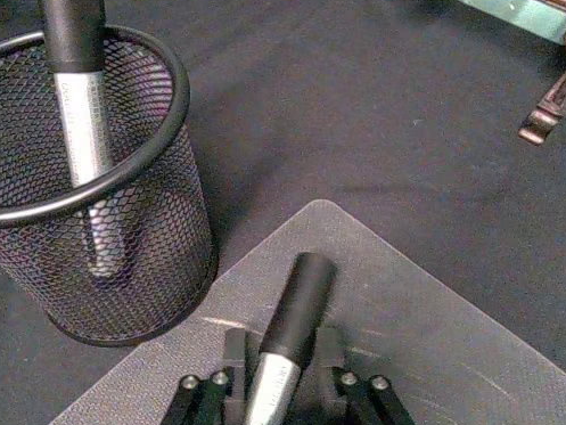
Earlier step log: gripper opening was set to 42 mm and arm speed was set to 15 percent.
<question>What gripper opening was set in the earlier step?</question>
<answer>The gripper opening was set to 42 mm.</answer>
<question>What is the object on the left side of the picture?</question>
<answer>It is a round black wire-mesh cup.</answer>
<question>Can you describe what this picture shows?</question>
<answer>A gripper is around a silver marker with a black cap above a grey mat, next to a black mesh cup with a similar marker in it, on a dark surface.</answer>
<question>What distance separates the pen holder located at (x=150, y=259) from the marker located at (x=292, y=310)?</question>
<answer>about 0.052 metres</answer>
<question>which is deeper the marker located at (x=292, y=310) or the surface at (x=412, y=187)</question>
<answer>the surface at (x=412, y=187)</answer>
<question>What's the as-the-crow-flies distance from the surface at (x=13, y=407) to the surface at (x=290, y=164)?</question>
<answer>about 0.166 metres</answer>
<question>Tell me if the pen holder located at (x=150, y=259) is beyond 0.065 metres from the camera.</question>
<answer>yes</answer>
